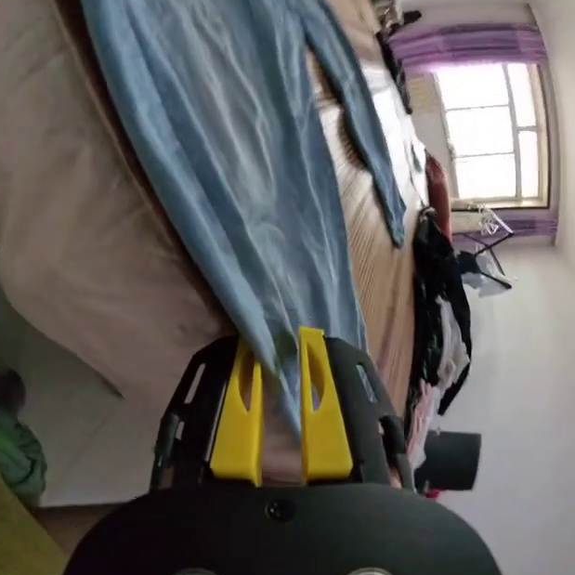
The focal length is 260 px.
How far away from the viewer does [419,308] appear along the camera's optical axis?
835mm

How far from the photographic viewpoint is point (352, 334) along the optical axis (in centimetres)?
38.8

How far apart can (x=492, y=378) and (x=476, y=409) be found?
0.45 m

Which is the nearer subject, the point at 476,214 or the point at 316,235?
the point at 316,235

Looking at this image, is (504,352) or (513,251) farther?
(513,251)

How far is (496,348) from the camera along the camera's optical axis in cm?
272.8

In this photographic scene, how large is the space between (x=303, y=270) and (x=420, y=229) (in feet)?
2.88

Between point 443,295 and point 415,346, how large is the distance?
1.059 ft

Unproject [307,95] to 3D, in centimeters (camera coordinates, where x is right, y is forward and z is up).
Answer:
(2.5, 27.5, 23.5)

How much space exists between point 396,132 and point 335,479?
3.733ft

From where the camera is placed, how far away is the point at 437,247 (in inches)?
36.25

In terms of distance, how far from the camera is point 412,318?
783 mm

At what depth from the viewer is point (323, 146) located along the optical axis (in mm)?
311

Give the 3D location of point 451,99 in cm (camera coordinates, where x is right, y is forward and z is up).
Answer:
(285.8, 339.7, 328.7)

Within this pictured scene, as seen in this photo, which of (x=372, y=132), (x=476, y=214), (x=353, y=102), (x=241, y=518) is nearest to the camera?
(x=241, y=518)

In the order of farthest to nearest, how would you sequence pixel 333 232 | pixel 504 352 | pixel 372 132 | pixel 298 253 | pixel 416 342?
pixel 504 352
pixel 416 342
pixel 372 132
pixel 333 232
pixel 298 253

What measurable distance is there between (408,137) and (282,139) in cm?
138.1

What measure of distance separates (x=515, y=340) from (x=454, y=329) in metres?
2.84

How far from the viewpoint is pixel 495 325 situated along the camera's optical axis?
293.3cm

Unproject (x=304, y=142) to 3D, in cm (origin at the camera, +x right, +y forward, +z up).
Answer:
(2.0, 27.5, 16.4)

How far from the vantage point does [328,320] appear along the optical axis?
1.010 ft

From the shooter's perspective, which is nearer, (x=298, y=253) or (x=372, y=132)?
(x=298, y=253)

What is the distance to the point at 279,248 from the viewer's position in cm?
24.5
